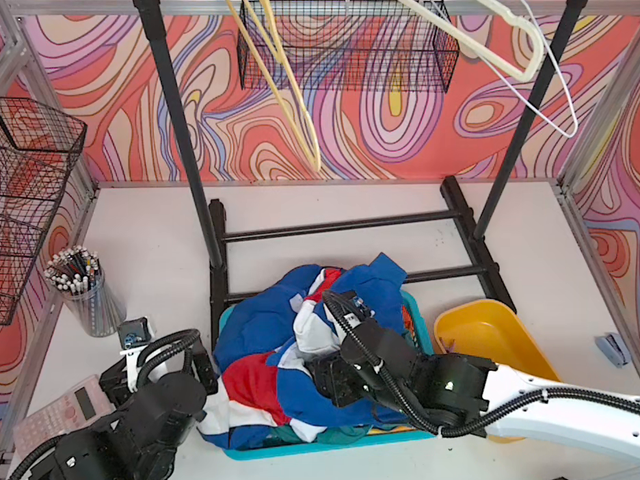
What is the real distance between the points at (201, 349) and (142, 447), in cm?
17.5
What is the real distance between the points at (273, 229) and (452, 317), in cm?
42.3
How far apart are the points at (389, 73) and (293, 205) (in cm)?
38.0
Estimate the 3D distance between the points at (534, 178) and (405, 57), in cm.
49.3
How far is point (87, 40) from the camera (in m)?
0.97
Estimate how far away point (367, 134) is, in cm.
116.8
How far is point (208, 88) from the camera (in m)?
1.07
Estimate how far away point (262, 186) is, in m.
1.26
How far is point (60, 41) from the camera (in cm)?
97.6
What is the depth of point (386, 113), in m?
1.12
